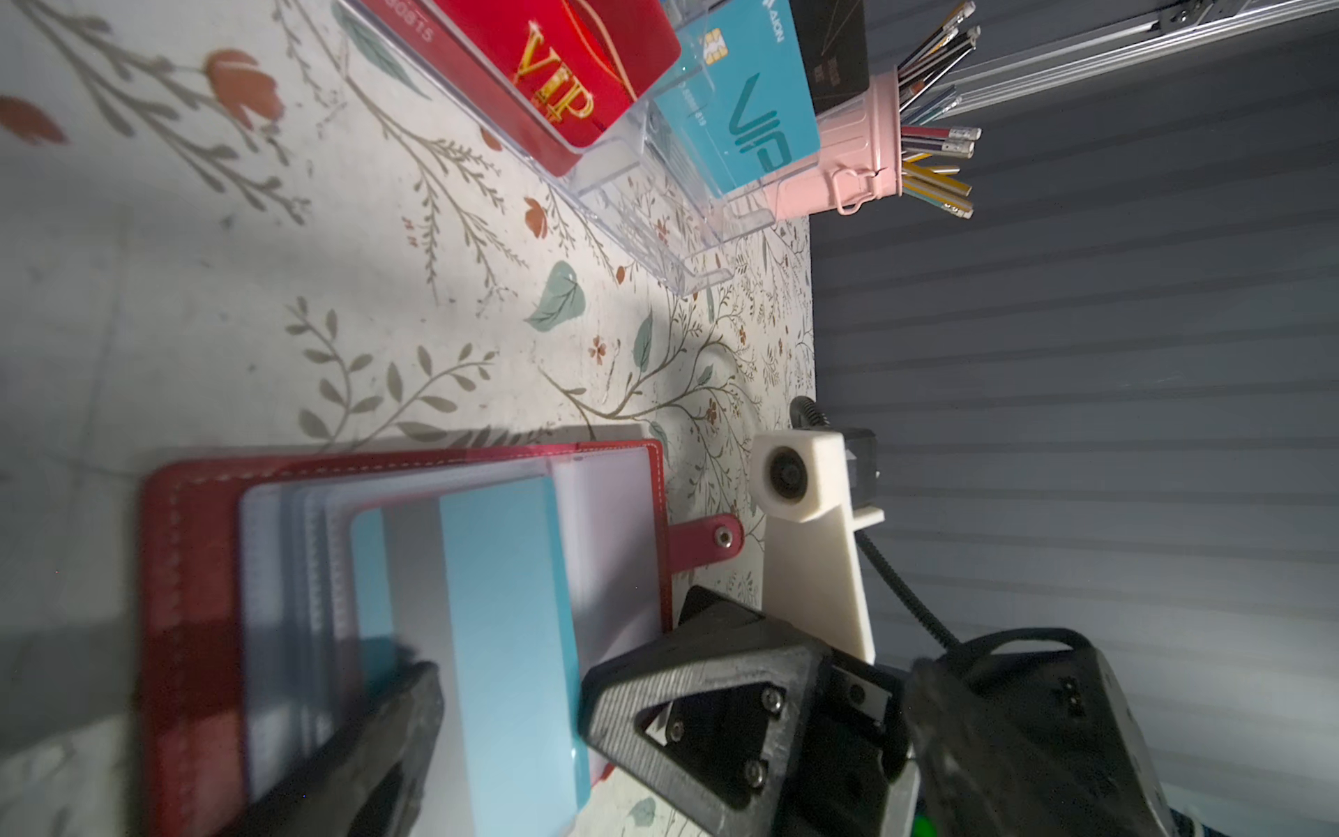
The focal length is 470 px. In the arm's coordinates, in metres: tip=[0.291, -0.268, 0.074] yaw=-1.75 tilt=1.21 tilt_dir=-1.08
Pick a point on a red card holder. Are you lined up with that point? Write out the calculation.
Red card holder: at (192, 716)
Spot straight below the gripper: (486, 658)
Error right in the image ≈ -0.051 m
Error up in the image ≈ 0.004 m
Image right, in the arm's axes = (cos(yaw), sin(yaw)) = (cos(-1.75), sin(-1.75)) = (-0.178, -0.984)
Image up, in the arm's axes = (-sin(yaw), cos(yaw)) = (0.984, -0.178)
Move = error right * image right + error up * image up = -0.051 * (-0.178, -0.984) + 0.004 * (0.984, -0.178) = (0.013, 0.049) m
Target = tip + move = (0.291, -0.268) + (0.013, 0.049) = (0.304, -0.219) m
Distance to move = sqrt(0.013^2 + 0.049^2) = 0.051 m
Lined up (within 0.02 m)? 0.051 >= 0.02, so no
